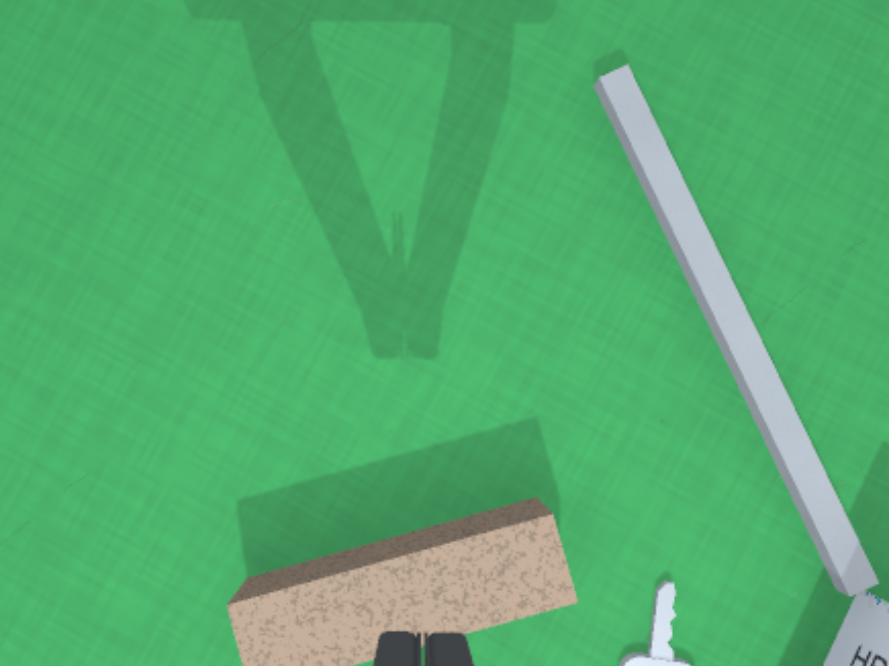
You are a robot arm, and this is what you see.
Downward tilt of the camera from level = 86 degrees
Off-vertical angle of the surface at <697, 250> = 89 degrees
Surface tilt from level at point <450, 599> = 0 degrees
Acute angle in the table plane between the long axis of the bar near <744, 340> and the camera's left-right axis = 65 degrees
